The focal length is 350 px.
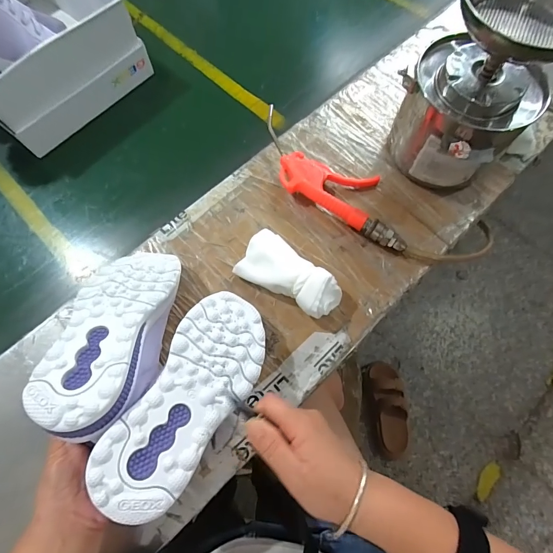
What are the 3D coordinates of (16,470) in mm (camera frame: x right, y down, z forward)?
(-287, 215, 384)

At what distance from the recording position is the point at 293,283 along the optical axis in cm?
36.7

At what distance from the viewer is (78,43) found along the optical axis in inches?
18.53

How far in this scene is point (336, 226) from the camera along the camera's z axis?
17.13 inches

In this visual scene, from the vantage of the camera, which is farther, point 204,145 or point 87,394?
point 204,145

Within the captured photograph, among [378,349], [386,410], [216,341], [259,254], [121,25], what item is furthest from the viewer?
[378,349]

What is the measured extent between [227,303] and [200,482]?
178 millimetres

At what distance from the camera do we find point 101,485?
24.9 centimetres

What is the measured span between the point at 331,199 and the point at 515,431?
1051mm

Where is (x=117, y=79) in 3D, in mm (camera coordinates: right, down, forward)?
(-244, -301, 533)

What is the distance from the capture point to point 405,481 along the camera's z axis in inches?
39.01

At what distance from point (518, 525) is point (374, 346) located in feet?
2.013

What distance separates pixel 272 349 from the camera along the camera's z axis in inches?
15.23

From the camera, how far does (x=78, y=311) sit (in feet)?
1.053

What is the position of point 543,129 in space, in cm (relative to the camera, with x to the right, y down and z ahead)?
(38.1, -21.0, 49.7)

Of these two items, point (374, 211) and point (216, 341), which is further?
point (374, 211)

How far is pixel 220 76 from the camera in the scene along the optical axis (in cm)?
57.4

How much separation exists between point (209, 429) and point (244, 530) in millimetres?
189

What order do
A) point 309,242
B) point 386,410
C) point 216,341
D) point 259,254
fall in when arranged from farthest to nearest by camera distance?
point 386,410
point 309,242
point 259,254
point 216,341

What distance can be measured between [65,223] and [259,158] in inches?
10.97

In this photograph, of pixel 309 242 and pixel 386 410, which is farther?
pixel 386 410

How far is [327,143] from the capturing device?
48.3 centimetres

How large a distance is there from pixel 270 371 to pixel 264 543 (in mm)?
161
